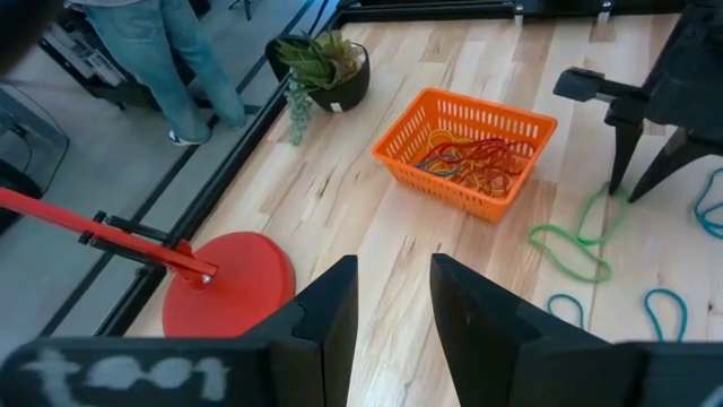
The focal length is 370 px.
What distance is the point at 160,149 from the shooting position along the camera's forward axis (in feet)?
6.986

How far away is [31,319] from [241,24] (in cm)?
231.9

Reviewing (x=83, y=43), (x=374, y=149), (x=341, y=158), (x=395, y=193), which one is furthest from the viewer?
(x=83, y=43)

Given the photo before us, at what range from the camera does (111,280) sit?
1.673 m

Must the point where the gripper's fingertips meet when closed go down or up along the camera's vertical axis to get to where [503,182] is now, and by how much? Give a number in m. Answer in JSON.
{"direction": "up", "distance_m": 0.045}

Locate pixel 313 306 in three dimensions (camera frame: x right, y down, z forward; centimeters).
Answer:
(-1.0, 2.0, 7.2)

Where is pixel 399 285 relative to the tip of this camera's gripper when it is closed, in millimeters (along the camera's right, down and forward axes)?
(25, 58, 251)

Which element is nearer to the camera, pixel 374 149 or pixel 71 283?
pixel 374 149

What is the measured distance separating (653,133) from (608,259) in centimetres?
15.9

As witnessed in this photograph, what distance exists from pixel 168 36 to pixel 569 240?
1.859 meters

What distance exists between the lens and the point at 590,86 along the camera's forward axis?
0.304 meters

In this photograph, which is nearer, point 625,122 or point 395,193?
point 625,122

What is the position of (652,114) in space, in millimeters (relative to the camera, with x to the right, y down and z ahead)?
(202, -65, 254)

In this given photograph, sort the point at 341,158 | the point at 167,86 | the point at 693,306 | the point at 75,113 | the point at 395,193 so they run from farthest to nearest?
1. the point at 75,113
2. the point at 167,86
3. the point at 341,158
4. the point at 395,193
5. the point at 693,306

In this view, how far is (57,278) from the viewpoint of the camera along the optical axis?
177.9 centimetres

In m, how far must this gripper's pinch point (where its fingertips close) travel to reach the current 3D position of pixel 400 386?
0.242

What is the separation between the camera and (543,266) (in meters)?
0.332

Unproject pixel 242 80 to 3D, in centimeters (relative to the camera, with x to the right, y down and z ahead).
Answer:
(-77.1, -80.0, 231.0)

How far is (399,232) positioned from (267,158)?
0.238 m

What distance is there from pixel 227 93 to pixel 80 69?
1261 millimetres

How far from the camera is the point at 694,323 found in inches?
10.91

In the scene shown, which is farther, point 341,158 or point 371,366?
point 341,158

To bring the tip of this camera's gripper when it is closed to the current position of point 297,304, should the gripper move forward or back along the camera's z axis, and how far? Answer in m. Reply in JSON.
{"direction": "back", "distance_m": 0.037}

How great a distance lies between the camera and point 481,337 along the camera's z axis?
0.072 metres

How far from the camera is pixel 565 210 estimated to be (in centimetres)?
35.6

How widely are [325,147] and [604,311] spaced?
36.4cm

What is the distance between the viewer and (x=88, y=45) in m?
2.186
